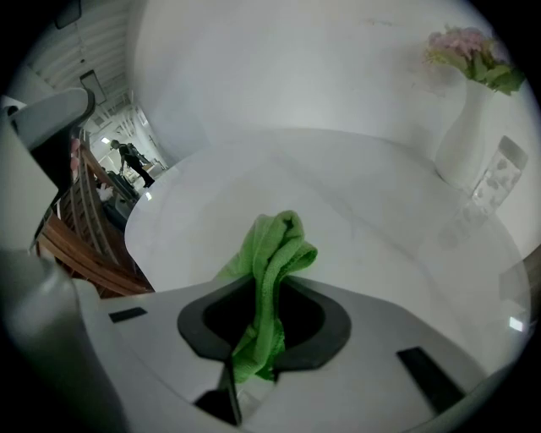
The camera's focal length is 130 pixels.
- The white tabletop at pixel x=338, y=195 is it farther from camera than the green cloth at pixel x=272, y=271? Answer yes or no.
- yes
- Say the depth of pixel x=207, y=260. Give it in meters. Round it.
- It's about 0.15 m away.
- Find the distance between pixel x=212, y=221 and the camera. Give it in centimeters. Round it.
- It's 19 cm away.
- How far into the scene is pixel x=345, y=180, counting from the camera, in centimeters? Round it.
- It's about 18 cm away.
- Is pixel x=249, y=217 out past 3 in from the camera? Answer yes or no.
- yes
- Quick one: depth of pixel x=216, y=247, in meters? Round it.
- 0.16 m or so.
